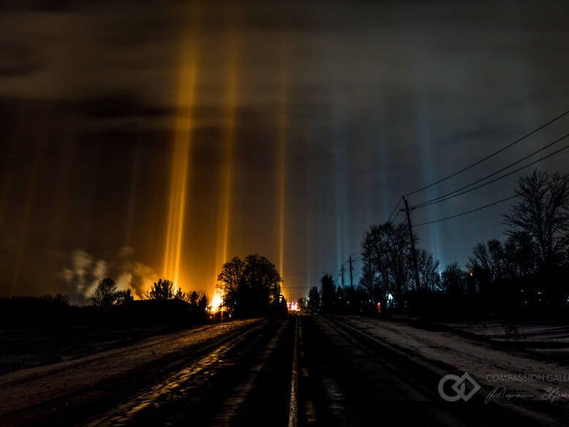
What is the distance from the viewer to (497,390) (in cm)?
819

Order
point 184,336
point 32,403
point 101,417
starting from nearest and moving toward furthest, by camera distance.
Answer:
point 101,417 → point 32,403 → point 184,336

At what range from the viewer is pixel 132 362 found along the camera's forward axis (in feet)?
47.4

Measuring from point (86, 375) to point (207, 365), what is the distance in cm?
352

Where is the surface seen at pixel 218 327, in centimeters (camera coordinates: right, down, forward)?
(-603, 1064, 3733)

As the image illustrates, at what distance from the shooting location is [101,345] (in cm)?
2427

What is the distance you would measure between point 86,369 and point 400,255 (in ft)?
173

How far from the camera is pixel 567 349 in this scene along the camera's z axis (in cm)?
1407

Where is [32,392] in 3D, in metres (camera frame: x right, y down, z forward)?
(-6.06, 4.30, 9.80)

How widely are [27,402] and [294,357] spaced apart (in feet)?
26.5

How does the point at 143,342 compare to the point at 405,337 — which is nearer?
the point at 405,337

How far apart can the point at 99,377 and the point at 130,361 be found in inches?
146

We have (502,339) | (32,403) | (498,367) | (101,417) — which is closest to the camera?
(101,417)

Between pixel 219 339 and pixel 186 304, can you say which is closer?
pixel 219 339

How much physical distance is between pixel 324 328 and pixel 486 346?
51.0ft

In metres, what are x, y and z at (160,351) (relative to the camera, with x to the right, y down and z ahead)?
(-5.56, 6.21, 18.14)

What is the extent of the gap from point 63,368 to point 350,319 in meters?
34.0

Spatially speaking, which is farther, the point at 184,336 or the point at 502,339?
the point at 184,336

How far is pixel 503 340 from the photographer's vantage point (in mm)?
17798

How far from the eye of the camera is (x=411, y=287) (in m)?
62.7

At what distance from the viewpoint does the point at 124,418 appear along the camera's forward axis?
6.75m

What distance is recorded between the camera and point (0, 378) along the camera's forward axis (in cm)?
1262

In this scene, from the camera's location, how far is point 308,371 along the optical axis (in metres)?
11.0
